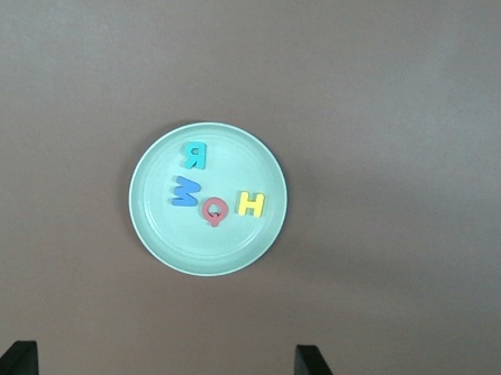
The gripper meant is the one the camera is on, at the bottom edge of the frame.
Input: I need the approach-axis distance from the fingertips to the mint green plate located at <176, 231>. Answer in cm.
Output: 42.0
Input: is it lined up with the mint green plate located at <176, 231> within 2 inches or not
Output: yes
